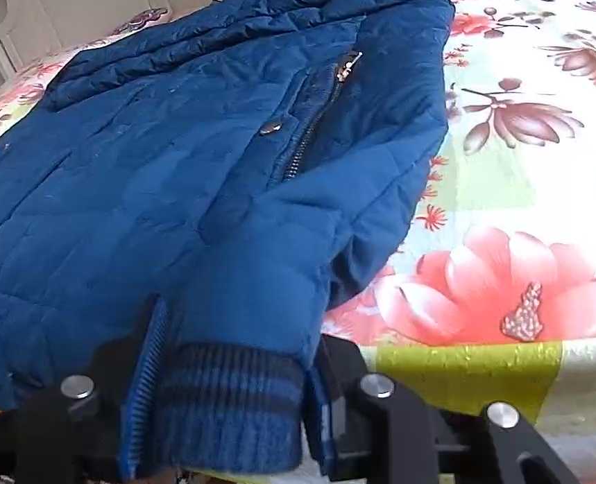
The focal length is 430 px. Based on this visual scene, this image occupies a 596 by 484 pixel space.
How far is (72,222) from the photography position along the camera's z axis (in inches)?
7.56

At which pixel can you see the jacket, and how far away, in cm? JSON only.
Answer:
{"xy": [122, 175], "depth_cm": 21.6}

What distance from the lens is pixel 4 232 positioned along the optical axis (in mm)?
207

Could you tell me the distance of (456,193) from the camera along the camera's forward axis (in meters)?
0.167

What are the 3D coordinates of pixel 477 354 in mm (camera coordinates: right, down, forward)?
(53, 33, 114)

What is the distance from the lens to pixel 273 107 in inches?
9.69

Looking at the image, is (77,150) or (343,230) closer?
(343,230)

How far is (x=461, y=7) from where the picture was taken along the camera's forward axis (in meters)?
0.346

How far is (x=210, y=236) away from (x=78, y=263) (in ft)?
0.207

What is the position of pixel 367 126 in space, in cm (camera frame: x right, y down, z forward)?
(3.3, -5.2, 19.1)

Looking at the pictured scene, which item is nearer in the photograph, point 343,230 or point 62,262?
point 343,230

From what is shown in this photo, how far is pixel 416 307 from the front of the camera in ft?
0.436

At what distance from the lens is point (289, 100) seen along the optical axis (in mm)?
250

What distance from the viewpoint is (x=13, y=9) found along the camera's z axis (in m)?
1.420

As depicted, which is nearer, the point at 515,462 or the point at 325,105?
the point at 515,462

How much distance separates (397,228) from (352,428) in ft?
0.276

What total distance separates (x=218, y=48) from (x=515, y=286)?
34.4cm

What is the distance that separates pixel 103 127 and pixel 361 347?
0.905 ft
